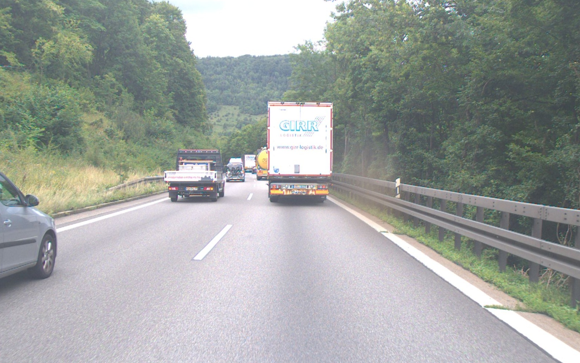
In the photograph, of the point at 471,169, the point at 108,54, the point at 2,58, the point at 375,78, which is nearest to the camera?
the point at 471,169

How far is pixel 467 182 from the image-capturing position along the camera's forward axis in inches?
849

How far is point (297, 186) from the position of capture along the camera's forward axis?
906 inches

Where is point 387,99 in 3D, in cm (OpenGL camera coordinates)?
(657, 524, -3992)

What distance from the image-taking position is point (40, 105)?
50692mm

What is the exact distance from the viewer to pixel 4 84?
179 ft

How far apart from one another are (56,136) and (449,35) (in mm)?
37276

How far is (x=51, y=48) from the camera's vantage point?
59386mm

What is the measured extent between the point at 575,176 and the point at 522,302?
830 cm

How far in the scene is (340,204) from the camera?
2384cm

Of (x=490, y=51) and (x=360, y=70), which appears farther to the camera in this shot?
(x=360, y=70)

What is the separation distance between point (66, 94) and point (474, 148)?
4053 cm

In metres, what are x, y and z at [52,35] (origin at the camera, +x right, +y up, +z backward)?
(-26.00, 15.29, -65.74)

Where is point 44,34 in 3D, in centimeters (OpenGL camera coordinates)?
(-2690, 1532, -6557)

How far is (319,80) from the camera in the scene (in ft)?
226

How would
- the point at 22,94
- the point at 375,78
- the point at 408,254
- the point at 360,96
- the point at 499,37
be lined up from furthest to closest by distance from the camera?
1. the point at 22,94
2. the point at 360,96
3. the point at 375,78
4. the point at 499,37
5. the point at 408,254

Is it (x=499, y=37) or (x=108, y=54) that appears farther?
(x=108, y=54)

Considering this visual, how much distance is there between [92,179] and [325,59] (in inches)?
1777

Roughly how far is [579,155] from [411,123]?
24452 mm

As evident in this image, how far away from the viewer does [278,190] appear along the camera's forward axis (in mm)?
22895

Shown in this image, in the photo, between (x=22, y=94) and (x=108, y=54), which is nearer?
(x=22, y=94)

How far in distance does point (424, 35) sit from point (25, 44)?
54619 mm

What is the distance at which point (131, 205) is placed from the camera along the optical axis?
74.3 feet
